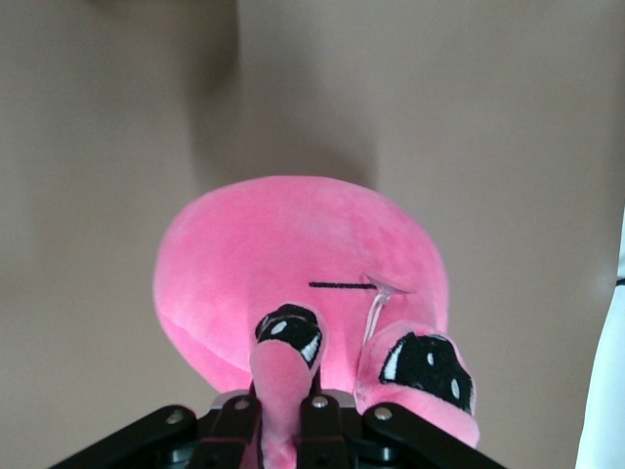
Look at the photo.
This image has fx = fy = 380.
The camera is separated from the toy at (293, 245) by 19.0 cm.
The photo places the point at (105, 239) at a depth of 45.3 cm.
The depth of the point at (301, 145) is 43.1 cm.
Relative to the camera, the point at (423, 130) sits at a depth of 42.9 cm.
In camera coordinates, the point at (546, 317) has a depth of 48.6 cm.
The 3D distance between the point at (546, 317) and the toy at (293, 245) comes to 44.1 cm.
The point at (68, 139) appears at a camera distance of 42.4 cm.
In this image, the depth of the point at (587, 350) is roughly 49.8 cm.
